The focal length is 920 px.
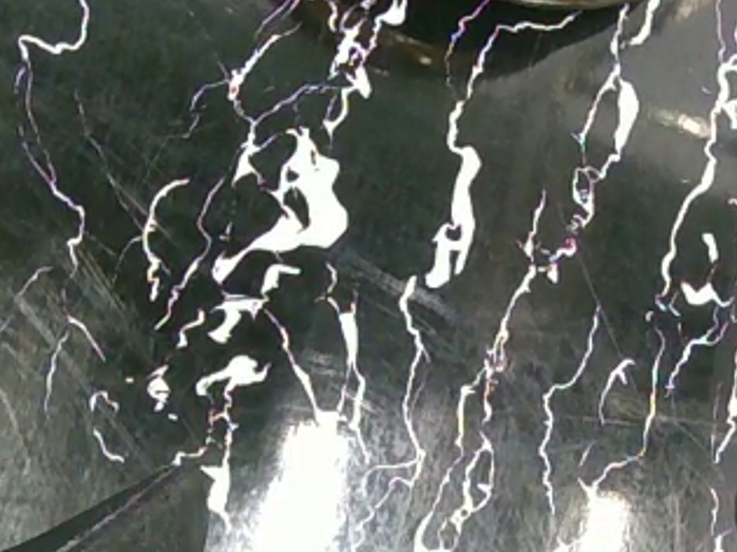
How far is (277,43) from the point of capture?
1.052 feet

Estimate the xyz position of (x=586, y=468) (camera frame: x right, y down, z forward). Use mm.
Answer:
(84, 74, 340)

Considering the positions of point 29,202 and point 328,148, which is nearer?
point 29,202

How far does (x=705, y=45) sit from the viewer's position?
1.206ft

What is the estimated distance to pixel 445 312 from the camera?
329 millimetres

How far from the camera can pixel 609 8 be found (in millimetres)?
357

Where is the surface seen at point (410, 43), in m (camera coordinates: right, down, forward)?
(0.016, -0.082, 0.333)

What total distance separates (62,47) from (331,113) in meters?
0.085

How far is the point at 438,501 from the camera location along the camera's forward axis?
0.323 m

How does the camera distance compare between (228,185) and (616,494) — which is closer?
(228,185)

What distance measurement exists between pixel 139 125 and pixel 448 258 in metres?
0.111

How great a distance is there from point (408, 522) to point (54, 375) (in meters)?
0.126

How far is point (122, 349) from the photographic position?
0.300 m

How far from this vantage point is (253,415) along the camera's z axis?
30.8cm

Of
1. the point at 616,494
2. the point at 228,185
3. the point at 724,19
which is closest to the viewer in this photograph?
the point at 228,185

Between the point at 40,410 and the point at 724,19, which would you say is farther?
the point at 724,19

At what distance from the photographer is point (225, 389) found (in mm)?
307

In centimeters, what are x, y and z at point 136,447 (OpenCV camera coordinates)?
(-7.3, 5.5, 29.8)

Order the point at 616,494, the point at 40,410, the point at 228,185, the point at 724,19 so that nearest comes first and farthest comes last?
the point at 40,410, the point at 228,185, the point at 616,494, the point at 724,19

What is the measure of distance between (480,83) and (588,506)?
0.165 metres

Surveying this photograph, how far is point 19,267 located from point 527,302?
0.171m

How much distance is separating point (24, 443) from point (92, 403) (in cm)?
2.3

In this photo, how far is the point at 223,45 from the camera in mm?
316
